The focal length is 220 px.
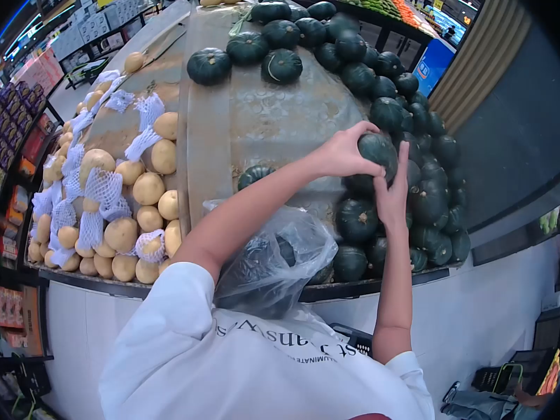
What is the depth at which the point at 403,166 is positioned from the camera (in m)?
0.32

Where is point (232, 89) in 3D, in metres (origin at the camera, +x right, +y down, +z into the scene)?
(-0.110, -0.288, 0.445)

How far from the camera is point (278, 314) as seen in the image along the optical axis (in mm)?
358

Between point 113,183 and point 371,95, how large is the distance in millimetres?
706

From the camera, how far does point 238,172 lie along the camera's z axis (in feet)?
1.50

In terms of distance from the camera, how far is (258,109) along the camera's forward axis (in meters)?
0.46

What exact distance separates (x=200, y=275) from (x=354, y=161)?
0.25 m

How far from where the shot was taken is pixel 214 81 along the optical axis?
40.2 centimetres

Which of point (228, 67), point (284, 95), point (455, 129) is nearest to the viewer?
point (228, 67)

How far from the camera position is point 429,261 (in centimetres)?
46.3

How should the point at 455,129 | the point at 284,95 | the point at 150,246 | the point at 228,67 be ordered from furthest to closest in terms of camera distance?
1. the point at 455,129
2. the point at 284,95
3. the point at 228,67
4. the point at 150,246

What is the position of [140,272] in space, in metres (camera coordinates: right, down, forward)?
(-0.308, 0.134, 0.387)

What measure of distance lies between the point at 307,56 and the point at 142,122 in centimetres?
45.9

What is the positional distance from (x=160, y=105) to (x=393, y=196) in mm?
535

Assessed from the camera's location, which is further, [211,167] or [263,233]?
[211,167]

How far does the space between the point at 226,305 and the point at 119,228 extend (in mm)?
289

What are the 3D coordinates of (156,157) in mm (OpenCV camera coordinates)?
(-266, -117, 403)

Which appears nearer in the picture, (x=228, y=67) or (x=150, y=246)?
(x=150, y=246)

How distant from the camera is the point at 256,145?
1.521 feet

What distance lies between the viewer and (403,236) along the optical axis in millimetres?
332

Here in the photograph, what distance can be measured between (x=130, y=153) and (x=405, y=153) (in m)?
0.54

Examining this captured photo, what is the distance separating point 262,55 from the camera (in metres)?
0.41
